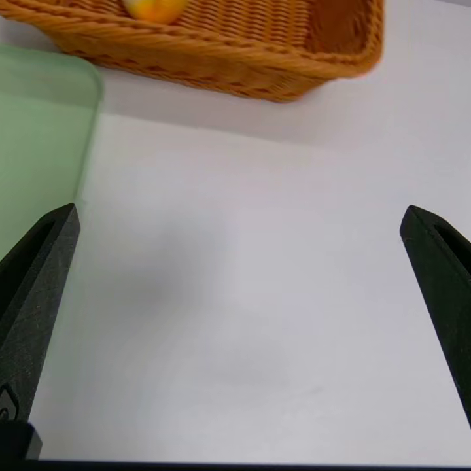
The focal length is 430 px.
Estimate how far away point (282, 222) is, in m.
0.358
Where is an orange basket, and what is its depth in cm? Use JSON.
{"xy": [225, 59], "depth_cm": 30.4}
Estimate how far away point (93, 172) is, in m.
0.353
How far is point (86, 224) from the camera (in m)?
0.338
